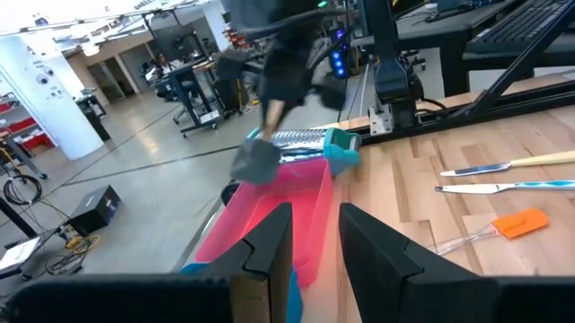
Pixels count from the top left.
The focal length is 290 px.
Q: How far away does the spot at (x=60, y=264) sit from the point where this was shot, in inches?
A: approx. 95.3 in
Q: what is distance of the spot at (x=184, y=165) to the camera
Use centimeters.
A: approx. 347.3 cm
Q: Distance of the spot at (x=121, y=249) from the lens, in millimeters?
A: approx. 2345 mm
